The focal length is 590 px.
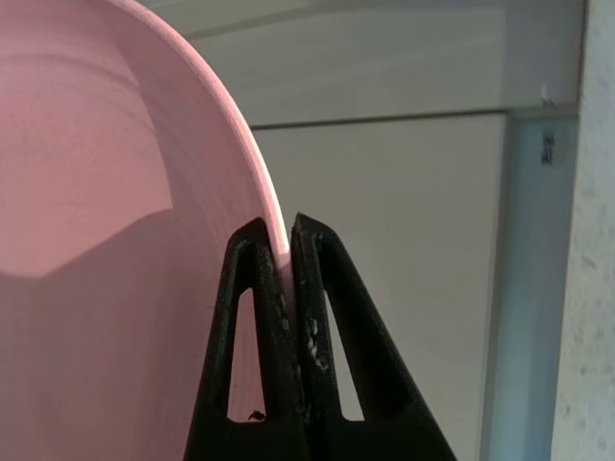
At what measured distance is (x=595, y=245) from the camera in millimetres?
283

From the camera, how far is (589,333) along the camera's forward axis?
283 mm

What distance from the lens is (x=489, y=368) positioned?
1.053 ft

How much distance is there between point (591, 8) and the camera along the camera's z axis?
11.29 inches

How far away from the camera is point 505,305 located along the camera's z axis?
0.317 metres

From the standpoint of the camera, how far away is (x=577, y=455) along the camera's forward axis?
282 millimetres

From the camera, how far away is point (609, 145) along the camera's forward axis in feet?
0.926

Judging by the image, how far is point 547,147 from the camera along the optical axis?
0.314 m
